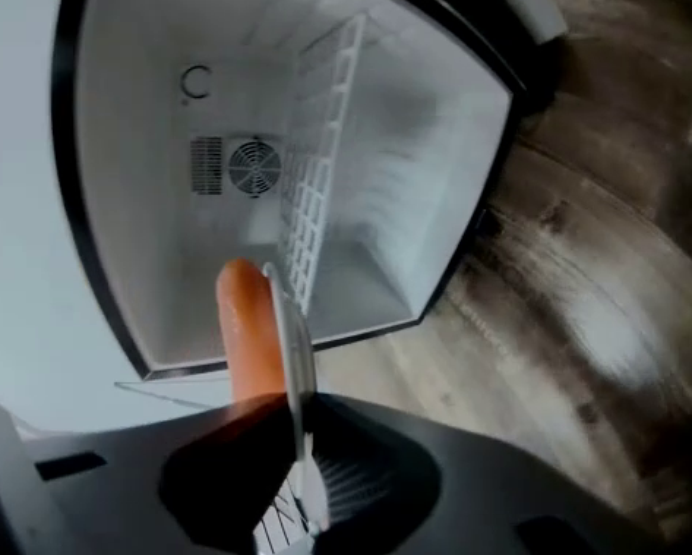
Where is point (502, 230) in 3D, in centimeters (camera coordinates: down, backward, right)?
(-6.8, -30.1, 23.4)

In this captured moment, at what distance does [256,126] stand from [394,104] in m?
0.21

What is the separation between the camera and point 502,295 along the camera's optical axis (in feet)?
1.02

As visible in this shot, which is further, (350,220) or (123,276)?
(350,220)

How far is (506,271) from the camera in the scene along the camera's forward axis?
302 millimetres

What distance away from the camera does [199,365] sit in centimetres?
20.9

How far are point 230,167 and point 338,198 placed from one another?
0.19m

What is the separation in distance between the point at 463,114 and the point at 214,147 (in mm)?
355

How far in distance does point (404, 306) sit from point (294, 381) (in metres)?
0.32

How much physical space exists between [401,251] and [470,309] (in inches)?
6.05

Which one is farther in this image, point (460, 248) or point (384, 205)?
point (384, 205)

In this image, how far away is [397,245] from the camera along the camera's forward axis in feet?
1.32

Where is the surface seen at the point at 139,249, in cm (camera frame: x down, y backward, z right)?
(-2.9, -16.2, -20.3)

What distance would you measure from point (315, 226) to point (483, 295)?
28.4 cm

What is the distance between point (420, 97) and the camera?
27.3 centimetres

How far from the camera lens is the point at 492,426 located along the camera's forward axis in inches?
11.84

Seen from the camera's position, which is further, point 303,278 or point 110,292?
point 303,278

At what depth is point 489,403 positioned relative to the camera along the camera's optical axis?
1.027ft

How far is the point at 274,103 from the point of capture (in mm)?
259

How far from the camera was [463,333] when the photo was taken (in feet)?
1.20

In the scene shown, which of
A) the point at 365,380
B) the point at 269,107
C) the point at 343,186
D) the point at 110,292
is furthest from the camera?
the point at 365,380

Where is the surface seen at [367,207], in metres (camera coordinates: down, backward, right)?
(-0.133, -0.412, 0.043)

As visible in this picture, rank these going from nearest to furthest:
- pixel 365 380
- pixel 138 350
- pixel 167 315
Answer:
pixel 138 350, pixel 167 315, pixel 365 380
